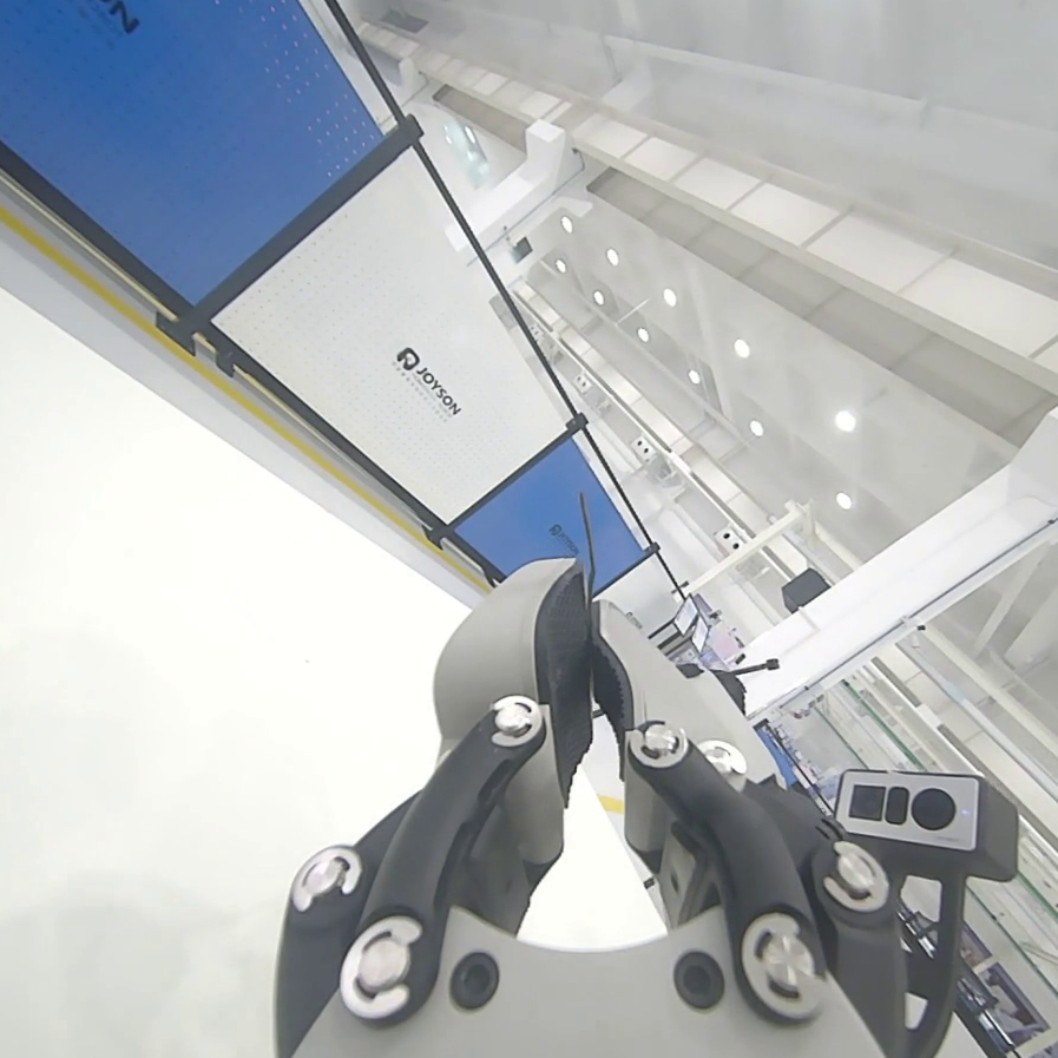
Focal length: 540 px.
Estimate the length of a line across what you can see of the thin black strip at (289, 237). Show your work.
True span ~ 103.2 cm
Opposite edges: (182, 333), (418, 123)
Span in the image = sqrt((418 - 182)**2 + (333 - 123)**2) = 316 px
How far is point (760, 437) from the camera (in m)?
5.747
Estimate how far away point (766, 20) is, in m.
3.339
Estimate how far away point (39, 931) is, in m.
0.152
